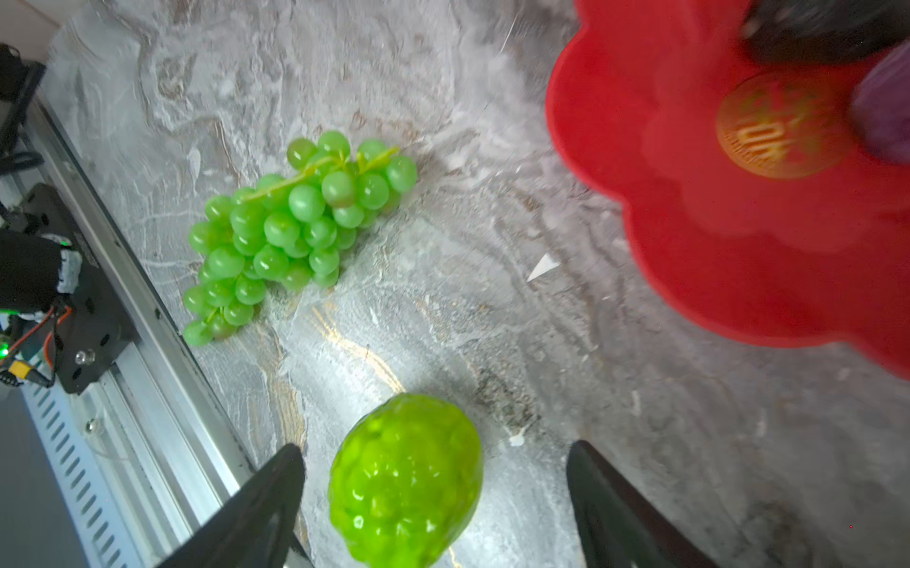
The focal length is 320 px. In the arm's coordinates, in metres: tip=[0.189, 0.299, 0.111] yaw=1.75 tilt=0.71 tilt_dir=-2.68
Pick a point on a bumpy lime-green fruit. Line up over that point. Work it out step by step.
Bumpy lime-green fruit: pixel (405, 482)
Spot straight below the gripper: (479, 407)
Offset right in the image ≈ -0.022 m
Offset up in the image ≈ -0.018 m
Image right, in the arm's axes = (cos(yaw), sin(yaw)) = (cos(1.75), sin(1.75)) = (-0.178, 0.984)
Image up, in the arm's axes = (-sin(yaw), cos(yaw)) = (-0.984, -0.178)
Move = offset right · image right + offset up · image up = -0.022 · (-0.178, 0.984) + (-0.018) · (-0.984, -0.178) = (0.022, -0.018) m
Target = tip + move = (0.189, 0.299) + (0.022, -0.018) = (0.211, 0.281) m
Distance to move = √(0.022² + (-0.018)²) = 0.028 m
Lined up before the move (within 0.02 m)? 0.028 ≥ 0.02, so no
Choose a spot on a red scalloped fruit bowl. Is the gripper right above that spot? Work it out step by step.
Red scalloped fruit bowl: pixel (766, 217)
Spot straight below the gripper: (479, 407)
Offset right in the image ≈ 0.156 m
Offset up in the image ≈ 0.096 m
Image right, in the arm's axes = (cos(yaw), sin(yaw)) = (cos(1.75), sin(1.75)) = (-0.178, 0.984)
Image up, in the arm's axes = (-sin(yaw), cos(yaw)) = (-0.984, -0.178)
Move = offset right · image right + offset up · image up = 0.156 · (-0.178, 0.984) + 0.096 · (-0.984, -0.178) = (-0.122, 0.136) m
Target = tip + move = (0.189, 0.299) + (-0.122, 0.136) = (0.067, 0.435) m
Distance to move = √((-0.122)² + 0.136²) = 0.183 m
Lined up (within 0.02 m)? 0.183 ≥ 0.02, so no
